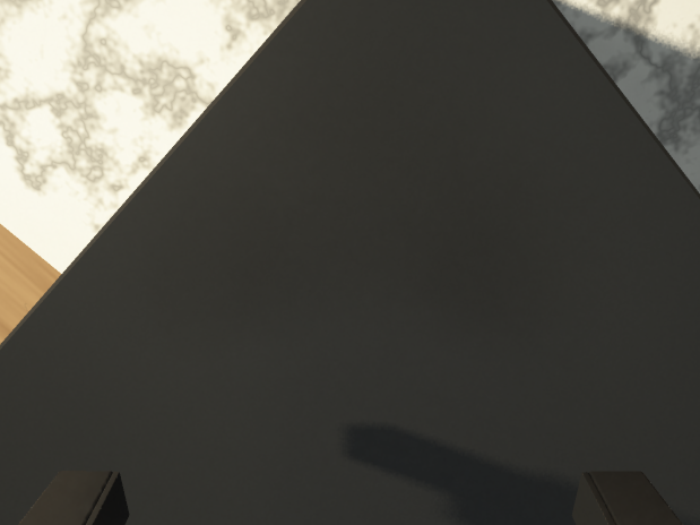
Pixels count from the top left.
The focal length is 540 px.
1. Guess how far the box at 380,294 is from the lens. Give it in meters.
Around 0.112 meters
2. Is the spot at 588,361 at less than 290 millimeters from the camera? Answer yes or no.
Yes
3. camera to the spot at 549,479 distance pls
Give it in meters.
Around 0.131 meters
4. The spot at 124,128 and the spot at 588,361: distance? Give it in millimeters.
Around 157 millimeters
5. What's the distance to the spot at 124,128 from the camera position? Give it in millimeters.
Around 181 millimeters
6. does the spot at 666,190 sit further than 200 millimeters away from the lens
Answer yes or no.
No
